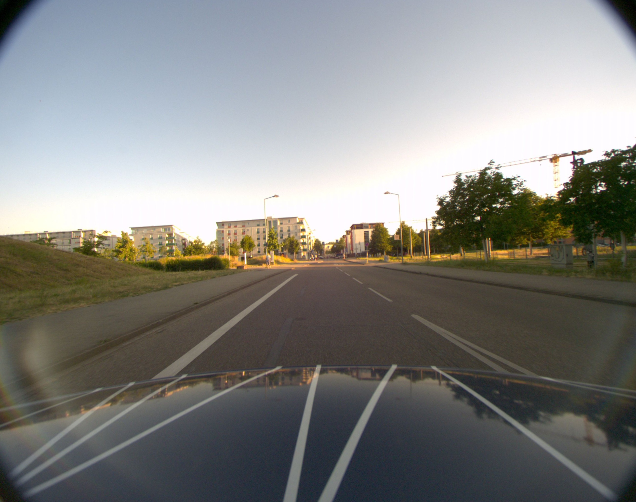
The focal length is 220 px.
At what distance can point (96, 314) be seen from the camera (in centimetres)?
643

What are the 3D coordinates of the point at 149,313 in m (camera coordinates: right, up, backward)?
(-4.80, -1.71, -6.32)

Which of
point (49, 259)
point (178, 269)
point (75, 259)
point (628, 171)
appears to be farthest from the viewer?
point (178, 269)

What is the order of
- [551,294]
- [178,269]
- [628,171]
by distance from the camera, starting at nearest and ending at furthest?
1. [551,294]
2. [628,171]
3. [178,269]

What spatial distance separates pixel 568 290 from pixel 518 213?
1043cm

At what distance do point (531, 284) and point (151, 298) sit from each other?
51.5ft

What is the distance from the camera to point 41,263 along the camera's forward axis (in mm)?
13823

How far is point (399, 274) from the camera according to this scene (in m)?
16.9

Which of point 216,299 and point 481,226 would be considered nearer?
point 216,299

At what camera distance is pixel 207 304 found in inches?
293

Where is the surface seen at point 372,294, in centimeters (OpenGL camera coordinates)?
(220, -167, -916)

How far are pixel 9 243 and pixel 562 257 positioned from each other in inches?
1414

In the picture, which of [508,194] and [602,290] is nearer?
[602,290]

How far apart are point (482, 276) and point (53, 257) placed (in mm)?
27624

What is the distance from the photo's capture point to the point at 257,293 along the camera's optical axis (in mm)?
9988

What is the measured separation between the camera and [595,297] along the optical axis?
23.1ft

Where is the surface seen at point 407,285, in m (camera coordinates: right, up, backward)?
(4.51, -1.62, -11.41)

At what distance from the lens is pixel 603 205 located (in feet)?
31.8

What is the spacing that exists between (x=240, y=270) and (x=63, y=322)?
16615 millimetres

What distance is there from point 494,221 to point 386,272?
8.15 metres

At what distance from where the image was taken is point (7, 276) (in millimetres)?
11132

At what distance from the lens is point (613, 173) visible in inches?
380
